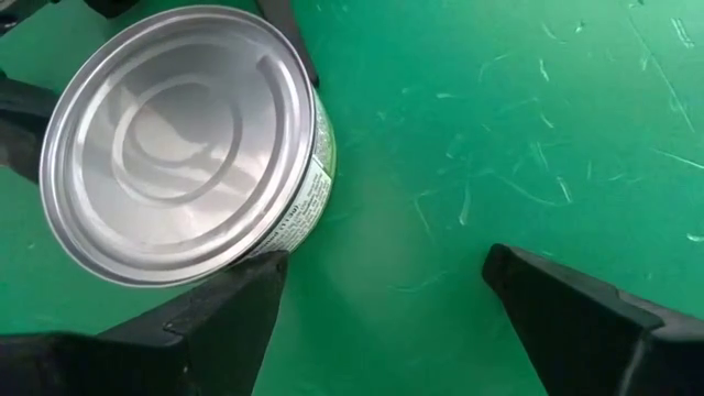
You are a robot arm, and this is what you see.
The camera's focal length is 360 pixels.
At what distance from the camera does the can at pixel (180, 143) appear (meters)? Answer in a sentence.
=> The range from the camera to the can at pixel (180, 143) is 0.110 meters.
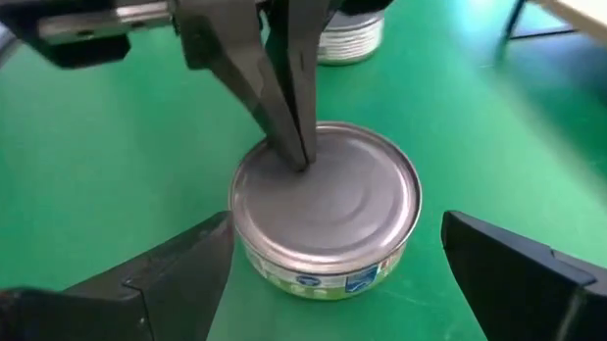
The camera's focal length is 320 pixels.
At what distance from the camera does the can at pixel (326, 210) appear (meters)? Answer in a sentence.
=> The range from the camera to the can at pixel (326, 210) is 0.137 meters.
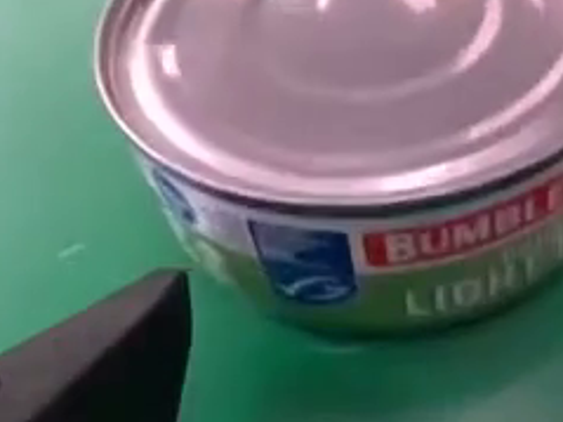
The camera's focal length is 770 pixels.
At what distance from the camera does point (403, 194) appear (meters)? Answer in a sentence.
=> The range from the camera to point (403, 194) is 0.090 meters.
